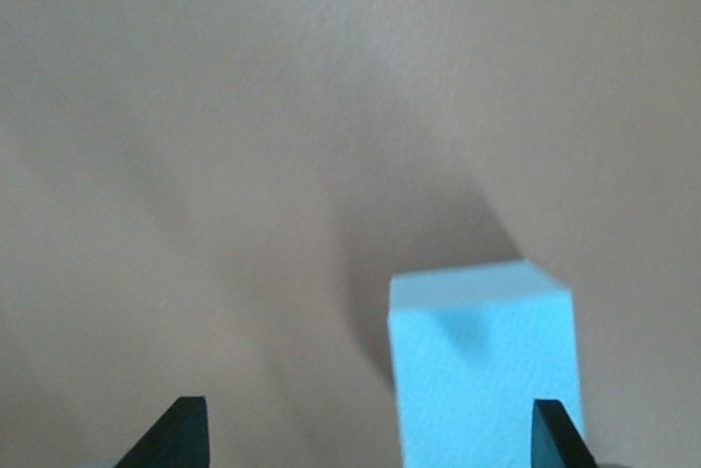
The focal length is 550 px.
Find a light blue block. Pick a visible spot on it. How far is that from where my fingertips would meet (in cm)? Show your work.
Where the fingertips would meet: pixel (369, 430), depth ~ 16.4 cm
Light blue block: pixel (482, 336), depth ~ 17.7 cm
Ahead = object depth - fingertip depth = 17.7 - 16.4 = 1.3 cm
Right of the fingertips ~ 3.6 cm
Down from the fingertips ~ -2.6 cm
Total distance = sqrt(ahead**2 + right**2 + down**2) = sqrt(1.3**2 + 3.6**2 + (-2.6)**2) = 4.6 cm
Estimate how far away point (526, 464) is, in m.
0.181
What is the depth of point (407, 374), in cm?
17.7
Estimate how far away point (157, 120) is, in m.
0.228
